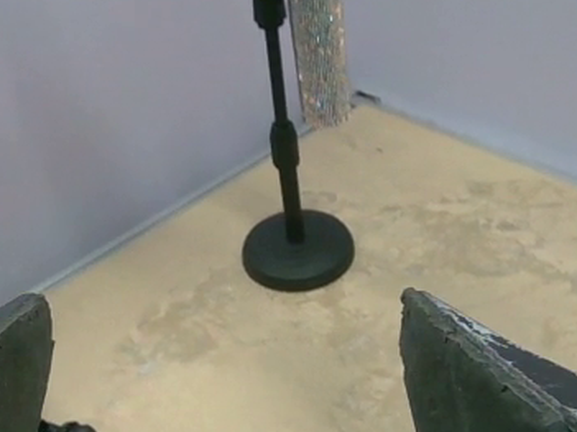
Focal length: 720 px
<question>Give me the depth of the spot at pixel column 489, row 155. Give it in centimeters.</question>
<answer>81.3cm.</answer>
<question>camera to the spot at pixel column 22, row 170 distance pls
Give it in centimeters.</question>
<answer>Depth: 70.5cm.</answer>
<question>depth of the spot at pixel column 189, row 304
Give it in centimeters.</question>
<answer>It's roughly 67.1cm from the lens.</answer>
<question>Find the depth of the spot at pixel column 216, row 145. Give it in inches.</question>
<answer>It's roughly 34.3in from the lens.</answer>
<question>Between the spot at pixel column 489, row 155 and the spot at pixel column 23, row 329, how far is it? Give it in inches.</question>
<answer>Just about 29.3in.</answer>
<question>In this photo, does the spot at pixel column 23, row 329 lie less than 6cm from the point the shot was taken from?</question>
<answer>No.</answer>
